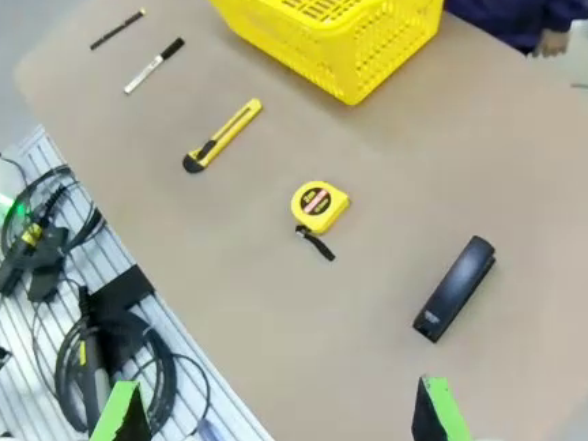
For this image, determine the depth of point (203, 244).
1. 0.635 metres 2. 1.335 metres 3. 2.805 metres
1.

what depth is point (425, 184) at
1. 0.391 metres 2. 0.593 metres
2.

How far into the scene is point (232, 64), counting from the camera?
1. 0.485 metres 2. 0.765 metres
2.

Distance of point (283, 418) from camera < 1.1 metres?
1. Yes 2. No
1.

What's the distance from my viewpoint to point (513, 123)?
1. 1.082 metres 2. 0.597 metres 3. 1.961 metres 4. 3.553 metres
2.

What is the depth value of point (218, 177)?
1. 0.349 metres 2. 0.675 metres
2.

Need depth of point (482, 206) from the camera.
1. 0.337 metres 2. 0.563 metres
2.

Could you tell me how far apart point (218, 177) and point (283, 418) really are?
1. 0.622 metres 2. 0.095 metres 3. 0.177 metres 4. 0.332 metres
4.

